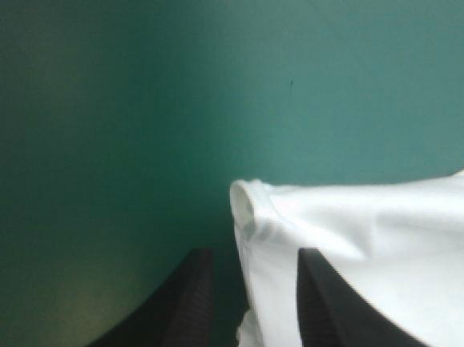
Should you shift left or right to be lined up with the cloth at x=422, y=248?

Right

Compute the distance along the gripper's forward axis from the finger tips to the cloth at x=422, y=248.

0.069m

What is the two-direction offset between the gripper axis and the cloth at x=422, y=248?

0.082m right, 0.033m down

